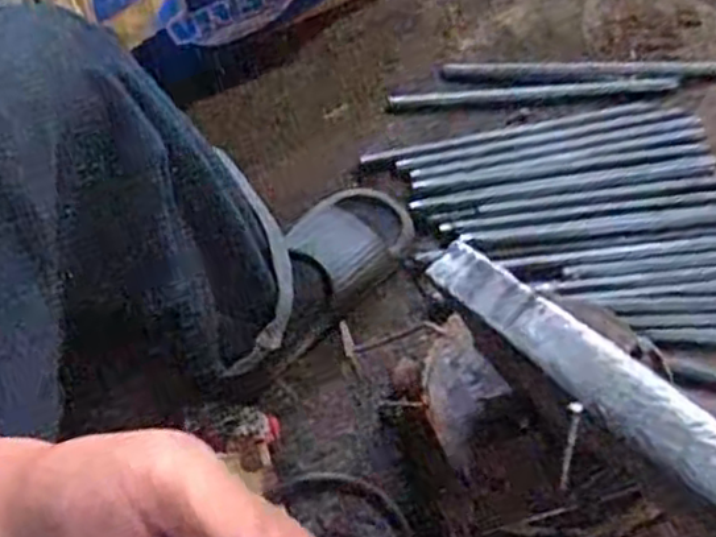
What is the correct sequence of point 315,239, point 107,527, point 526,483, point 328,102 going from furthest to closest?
point 328,102, point 315,239, point 526,483, point 107,527

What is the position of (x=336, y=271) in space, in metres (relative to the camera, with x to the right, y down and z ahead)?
(-0.022, 0.003, 0.893)

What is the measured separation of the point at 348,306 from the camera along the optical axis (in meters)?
0.898

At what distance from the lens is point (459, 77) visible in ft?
3.381

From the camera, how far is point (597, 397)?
21.76 inches

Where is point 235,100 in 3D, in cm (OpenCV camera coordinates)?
(-14.0, -19.1, 99.1)

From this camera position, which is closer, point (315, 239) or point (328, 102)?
point (315, 239)

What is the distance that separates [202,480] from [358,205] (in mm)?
745

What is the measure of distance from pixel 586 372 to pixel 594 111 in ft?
1.763

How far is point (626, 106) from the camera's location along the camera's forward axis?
103.0 centimetres

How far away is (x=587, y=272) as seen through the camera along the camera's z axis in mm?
922

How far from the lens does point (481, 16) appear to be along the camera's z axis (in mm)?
1067

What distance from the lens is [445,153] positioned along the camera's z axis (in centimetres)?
98.2

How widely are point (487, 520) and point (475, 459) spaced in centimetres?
4.8

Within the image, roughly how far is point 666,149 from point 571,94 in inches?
4.84

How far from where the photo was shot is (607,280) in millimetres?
922

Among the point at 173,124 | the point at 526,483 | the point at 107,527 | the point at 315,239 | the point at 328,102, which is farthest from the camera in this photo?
the point at 328,102

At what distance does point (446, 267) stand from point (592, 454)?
19.0cm

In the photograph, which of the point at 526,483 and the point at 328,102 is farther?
the point at 328,102

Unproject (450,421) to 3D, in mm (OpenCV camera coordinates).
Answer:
(75, 125, 717)

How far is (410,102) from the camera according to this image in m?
1.011

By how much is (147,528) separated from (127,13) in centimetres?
73.9

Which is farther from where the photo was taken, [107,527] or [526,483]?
[526,483]
